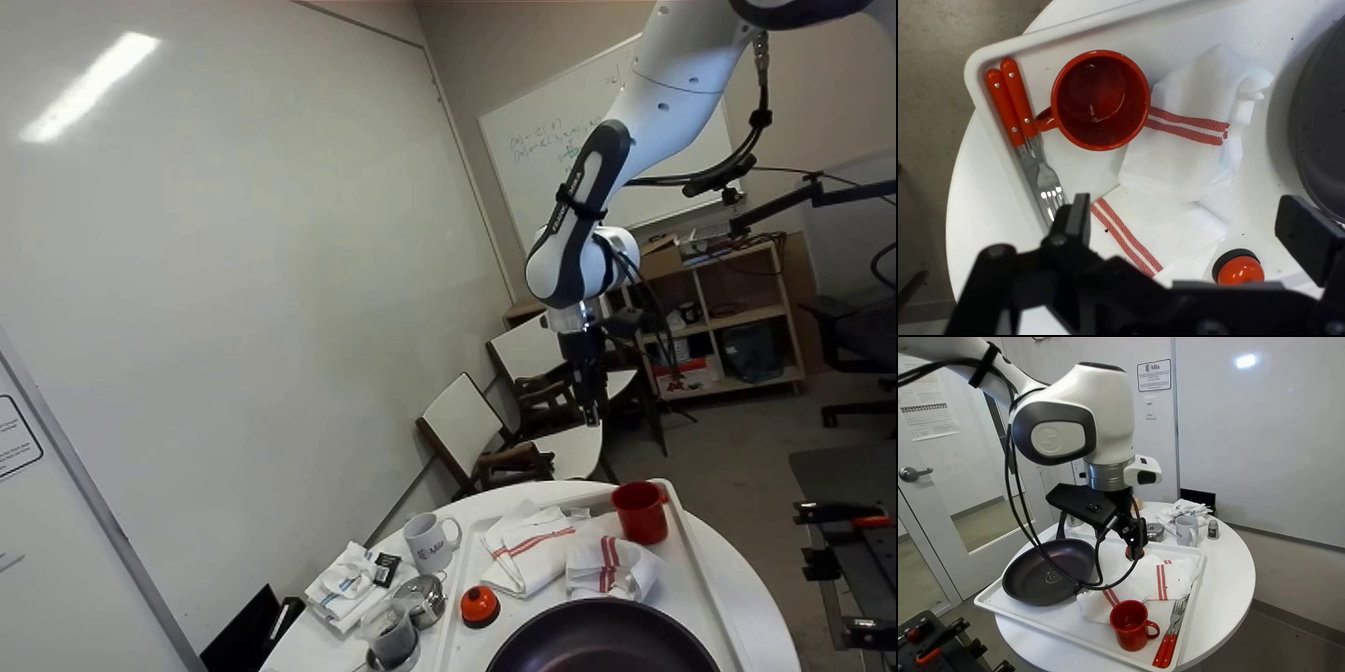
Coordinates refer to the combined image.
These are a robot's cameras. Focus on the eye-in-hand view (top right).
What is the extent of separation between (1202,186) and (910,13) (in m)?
1.05

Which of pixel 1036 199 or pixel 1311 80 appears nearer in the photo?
pixel 1311 80

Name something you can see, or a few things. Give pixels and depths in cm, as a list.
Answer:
- red mug (1100, 100): 37.1 cm

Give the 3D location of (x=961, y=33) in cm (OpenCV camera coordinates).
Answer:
(-48.4, -40.8, 103.3)

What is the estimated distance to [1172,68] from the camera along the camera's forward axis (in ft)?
1.25

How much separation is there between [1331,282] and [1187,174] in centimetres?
27.8

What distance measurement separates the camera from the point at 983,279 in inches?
3.65

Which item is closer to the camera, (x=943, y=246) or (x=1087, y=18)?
(x=1087, y=18)

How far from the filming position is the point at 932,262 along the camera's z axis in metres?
1.33

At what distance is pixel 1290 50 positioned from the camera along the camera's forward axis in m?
0.40

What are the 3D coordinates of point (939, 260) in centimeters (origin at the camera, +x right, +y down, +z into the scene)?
(-71.5, 36.6, 133.6)

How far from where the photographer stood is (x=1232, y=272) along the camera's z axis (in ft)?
1.59

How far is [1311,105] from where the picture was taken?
0.43 metres

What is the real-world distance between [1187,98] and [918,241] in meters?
1.31

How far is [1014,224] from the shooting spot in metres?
0.45

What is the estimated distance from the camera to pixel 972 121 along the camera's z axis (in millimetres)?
379

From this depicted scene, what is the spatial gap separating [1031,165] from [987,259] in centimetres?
31.5

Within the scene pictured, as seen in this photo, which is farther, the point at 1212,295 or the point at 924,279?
the point at 924,279
